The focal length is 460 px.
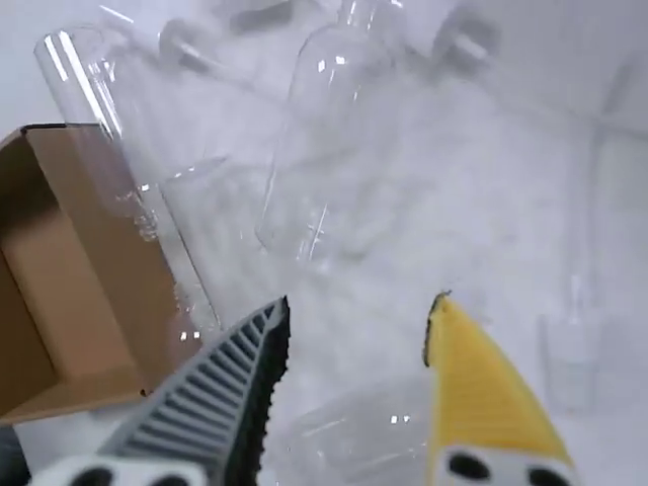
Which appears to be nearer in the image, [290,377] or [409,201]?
[409,201]

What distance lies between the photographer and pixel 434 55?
20.6 centimetres

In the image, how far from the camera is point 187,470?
0.07 meters

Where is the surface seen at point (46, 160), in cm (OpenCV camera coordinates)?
(-15.8, -4.7, 25.8)

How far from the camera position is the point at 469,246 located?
21.6 cm

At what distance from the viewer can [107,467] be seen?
71 millimetres

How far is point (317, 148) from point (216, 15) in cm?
9.0

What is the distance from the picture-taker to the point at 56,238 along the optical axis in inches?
13.63

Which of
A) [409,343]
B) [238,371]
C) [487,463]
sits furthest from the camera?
[409,343]

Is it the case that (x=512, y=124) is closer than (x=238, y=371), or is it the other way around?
(x=238, y=371)

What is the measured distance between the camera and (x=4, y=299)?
36.6cm

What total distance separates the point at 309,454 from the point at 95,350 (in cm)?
18.5

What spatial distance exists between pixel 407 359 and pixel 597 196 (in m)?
0.12

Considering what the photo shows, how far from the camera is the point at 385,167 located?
0.741 feet

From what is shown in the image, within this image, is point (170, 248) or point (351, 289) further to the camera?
point (170, 248)

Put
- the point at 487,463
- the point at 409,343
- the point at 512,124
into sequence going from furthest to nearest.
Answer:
the point at 409,343 > the point at 512,124 > the point at 487,463

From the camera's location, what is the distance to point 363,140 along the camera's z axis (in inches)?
8.99

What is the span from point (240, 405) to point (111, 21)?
11.25 inches

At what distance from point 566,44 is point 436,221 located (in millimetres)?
89

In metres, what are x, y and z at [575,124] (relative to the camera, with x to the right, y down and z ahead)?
(0.102, -0.049, 0.187)

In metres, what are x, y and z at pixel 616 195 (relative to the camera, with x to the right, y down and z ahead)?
(0.117, -0.019, 0.186)

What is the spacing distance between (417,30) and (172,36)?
0.475 ft

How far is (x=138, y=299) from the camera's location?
0.28 m
